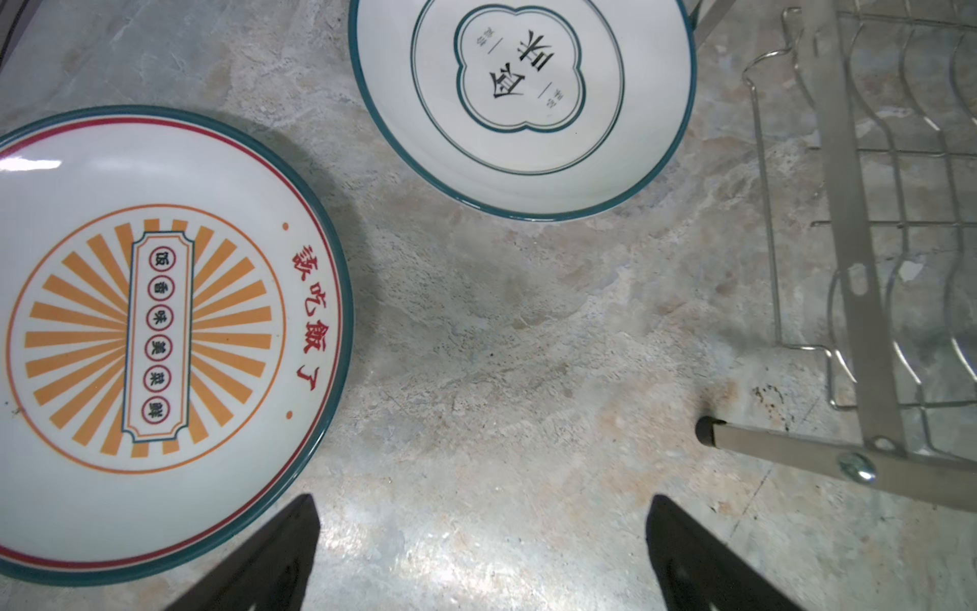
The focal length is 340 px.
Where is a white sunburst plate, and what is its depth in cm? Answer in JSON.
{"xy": [178, 302], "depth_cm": 17.7}
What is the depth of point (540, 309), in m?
0.20
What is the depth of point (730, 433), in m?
0.18
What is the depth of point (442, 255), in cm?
19.8
